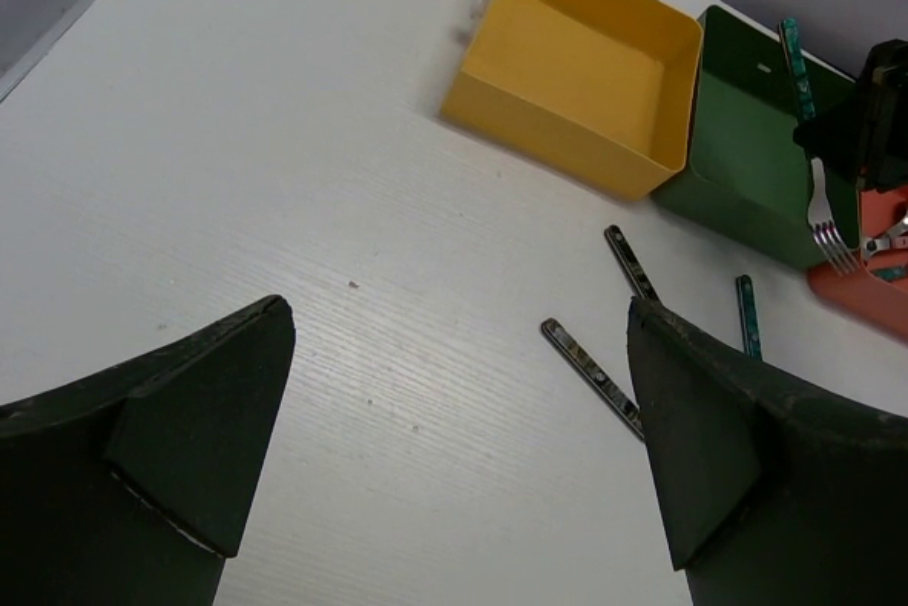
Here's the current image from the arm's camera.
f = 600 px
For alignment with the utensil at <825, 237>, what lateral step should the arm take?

0.285 meters to the right

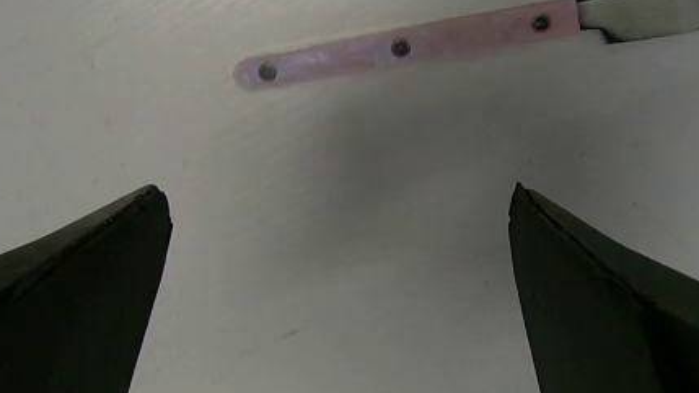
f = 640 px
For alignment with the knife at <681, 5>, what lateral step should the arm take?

0.108 meters to the right

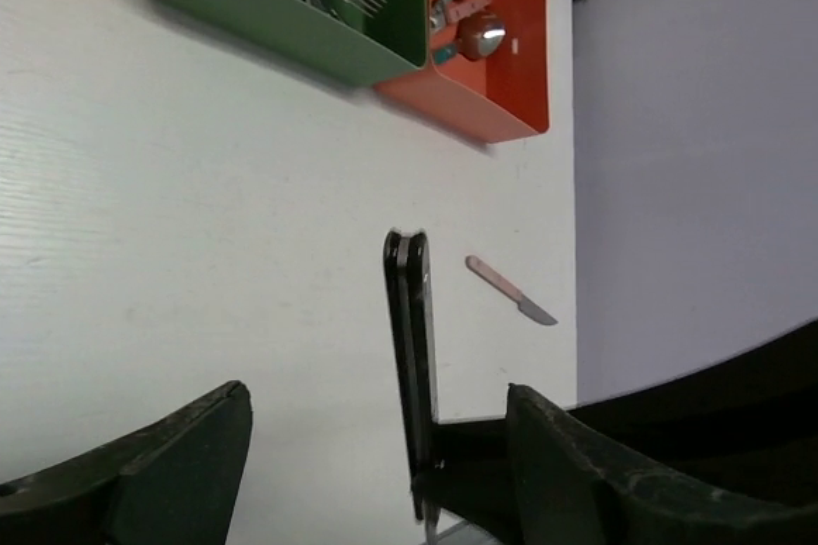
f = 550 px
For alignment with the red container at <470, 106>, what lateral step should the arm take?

0.066 meters to the right

